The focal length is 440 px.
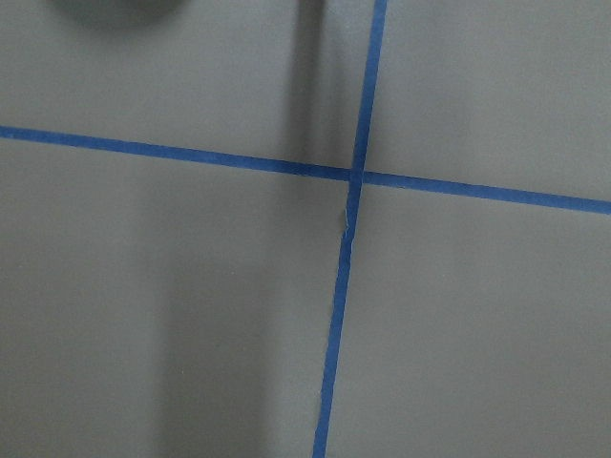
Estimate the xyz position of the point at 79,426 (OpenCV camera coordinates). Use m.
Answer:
(-0.187, 0.164, 0.363)

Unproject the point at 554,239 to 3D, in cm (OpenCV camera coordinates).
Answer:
(19.7, 1.0, 35.1)

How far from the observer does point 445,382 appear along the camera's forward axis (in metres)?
0.35

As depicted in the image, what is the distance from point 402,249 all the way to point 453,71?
14.9cm

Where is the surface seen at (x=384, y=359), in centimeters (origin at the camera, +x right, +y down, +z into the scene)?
(6.2, 10.6, 35.5)

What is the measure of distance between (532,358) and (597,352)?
0.169ft

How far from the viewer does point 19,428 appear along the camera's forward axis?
36.4 centimetres

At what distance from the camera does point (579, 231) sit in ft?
1.15

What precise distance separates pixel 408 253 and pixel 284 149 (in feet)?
0.43

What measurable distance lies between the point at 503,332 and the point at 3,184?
426mm

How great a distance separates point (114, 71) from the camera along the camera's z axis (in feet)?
1.19

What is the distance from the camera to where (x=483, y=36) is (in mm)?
353

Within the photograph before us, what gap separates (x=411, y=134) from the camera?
0.35 meters

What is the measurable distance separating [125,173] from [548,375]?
37.8cm

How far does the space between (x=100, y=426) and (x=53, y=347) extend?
7.5cm

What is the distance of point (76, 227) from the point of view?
0.36m

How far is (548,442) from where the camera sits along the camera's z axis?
35.1 centimetres

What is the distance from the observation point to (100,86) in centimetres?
36.3
